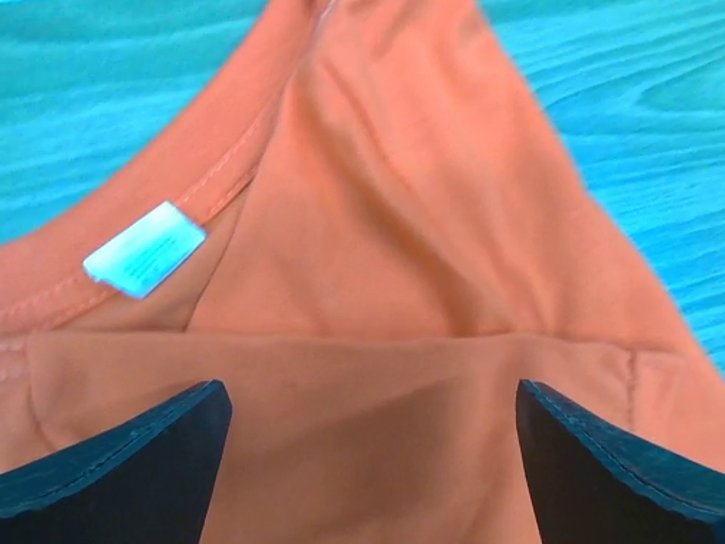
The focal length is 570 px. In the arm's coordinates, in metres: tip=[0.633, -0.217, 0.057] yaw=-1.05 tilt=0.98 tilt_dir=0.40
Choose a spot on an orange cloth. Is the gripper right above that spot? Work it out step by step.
Orange cloth: at (410, 256)
Spot straight below the gripper: (359, 389)
Gap right in the image ≈ 0.016 m
Gap up in the image ≈ 0.043 m
Image right, in the arm's axes = (cos(yaw), sin(yaw)) = (cos(-1.05), sin(-1.05)) = (0.498, -0.867)
Image up, in the arm's axes = (-sin(yaw), cos(yaw)) = (0.867, 0.498)
Move = gap right × image right + gap up × image up = 0.016 × (0.498, -0.867) + 0.043 × (0.867, 0.498) = (0.045, 0.008) m
New position = tip + move = (0.633, -0.217) + (0.045, 0.008) = (0.678, -0.209) m
Length of the move = √(0.045² + 0.008²) = 0.046 m
Lined up (within 0.02 m)? 0.046 ≥ 0.02, so no
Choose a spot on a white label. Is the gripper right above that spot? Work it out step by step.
White label: at (140, 257)
Spot straight below the gripper: (359, 389)
Gap right in the image ≈ -0.064 m
Gap up in the image ≈ 0.039 m
Image right, in the arm's axes = (cos(yaw), sin(yaw)) = (cos(-1.05), sin(-1.05)) = (0.498, -0.867)
Image up, in the arm's axes = (-sin(yaw), cos(yaw)) = (0.867, 0.498)
Move = gap right × image right + gap up × image up = -0.064 × (0.498, -0.867) + 0.039 × (0.867, 0.498) = (0.002, 0.075) m
New position = tip + move = (0.633, -0.217) + (0.002, 0.075) = (0.635, -0.142) m
Length of the move = √(0.002² + 0.075²) = 0.075 m
Lined up (within 0.02 m)? 0.075 ≥ 0.02, so no
